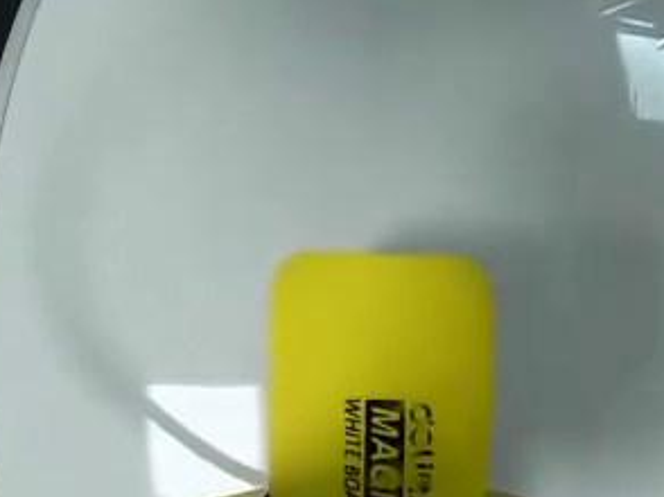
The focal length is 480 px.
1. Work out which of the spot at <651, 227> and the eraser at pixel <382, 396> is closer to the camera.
The eraser at pixel <382, 396>
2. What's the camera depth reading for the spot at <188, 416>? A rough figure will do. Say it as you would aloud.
Sixteen centimetres
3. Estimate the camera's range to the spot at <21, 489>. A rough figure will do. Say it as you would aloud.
Seventeen centimetres
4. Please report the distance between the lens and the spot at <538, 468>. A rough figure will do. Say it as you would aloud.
Fifteen centimetres
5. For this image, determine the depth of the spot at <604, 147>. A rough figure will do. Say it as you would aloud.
Sixteen centimetres
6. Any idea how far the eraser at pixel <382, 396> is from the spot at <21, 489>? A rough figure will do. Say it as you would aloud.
Nineteen centimetres
